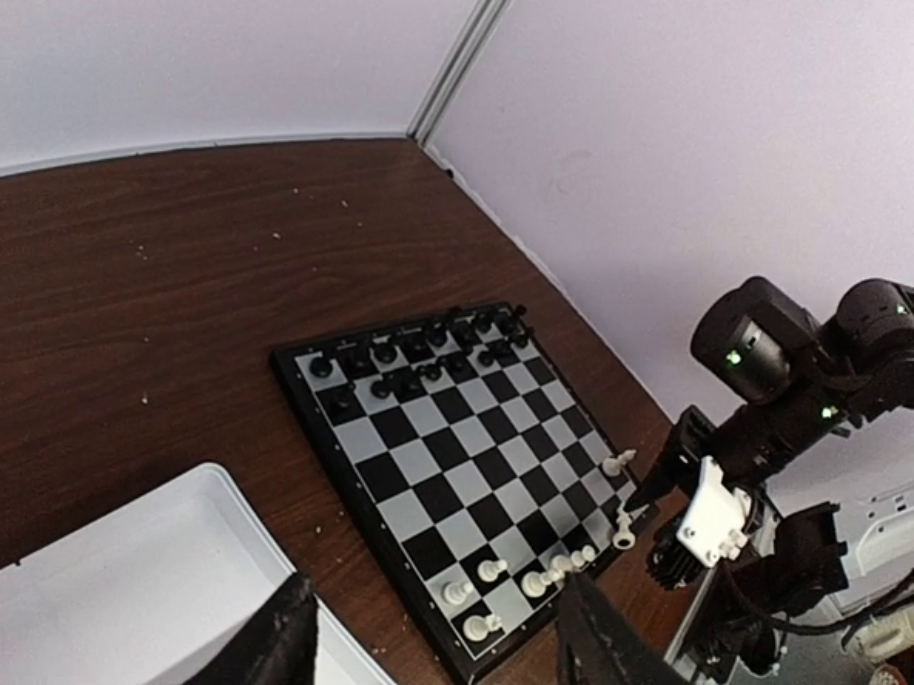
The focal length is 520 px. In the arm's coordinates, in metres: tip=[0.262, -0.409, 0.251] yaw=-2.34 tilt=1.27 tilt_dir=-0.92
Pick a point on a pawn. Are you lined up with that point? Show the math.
Pawn: pixel (477, 627)
Going straight down, the gripper lands: below the image
Error right in the image: about 0.135 m
Error up in the image: about 0.055 m
Image right, in the arm's axes = (cos(yaw), sin(yaw)) = (cos(-2.34), sin(-2.34)) = (-0.696, -0.718)
Image up, in the arm's axes = (-sin(yaw), cos(yaw)) = (0.718, -0.696)
Move = error right * image right + error up * image up = 0.135 * (-0.696, -0.718) + 0.055 * (0.718, -0.696) = (-0.054, -0.135) m
New position = tip + move = (0.262, -0.409) + (-0.054, -0.135) = (0.208, -0.544) m
Distance to move = sqrt((-0.054)^2 + (-0.135)^2) = 0.145 m
Lined up (within 0.02 m)? 0.145 >= 0.02, so no
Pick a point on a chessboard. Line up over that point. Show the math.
Chessboard: pixel (460, 452)
Going straight down, the gripper lands: below the image
Error right in the image: about 0.126 m
Error up in the image: about 0.195 m
Image right, in the arm's axes = (cos(yaw), sin(yaw)) = (cos(-2.34), sin(-2.34)) = (-0.696, -0.718)
Image up, in the arm's axes = (-sin(yaw), cos(yaw)) = (0.718, -0.696)
Move = error right * image right + error up * image up = 0.126 * (-0.696, -0.718) + 0.195 * (0.718, -0.696) = (0.052, -0.226) m
New position = tip + move = (0.262, -0.409) + (0.052, -0.226) = (0.314, -0.635) m
Distance to move = sqrt(0.052^2 + (-0.226)^2) = 0.232 m
Lined up to begin with (within 0.02 m)? 0.232 >= 0.02, so no
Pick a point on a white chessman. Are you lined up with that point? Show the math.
White chessman: pixel (614, 465)
Going straight down, the gripper lands: below the image
Error right in the image: about 0.287 m
Error up in the image: about 0.217 m
Image right, in the arm's axes = (cos(yaw), sin(yaw)) = (cos(-2.34), sin(-2.34)) = (-0.696, -0.718)
Image up, in the arm's axes = (-sin(yaw), cos(yaw)) = (0.718, -0.696)
Move = error right * image right + error up * image up = 0.287 * (-0.696, -0.718) + 0.217 * (0.718, -0.696) = (-0.044, -0.357) m
New position = tip + move = (0.262, -0.409) + (-0.044, -0.357) = (0.218, -0.766) m
Distance to move = sqrt((-0.044)^2 + (-0.357)^2) = 0.360 m
Lined up (within 0.02 m)? 0.360 >= 0.02, so no
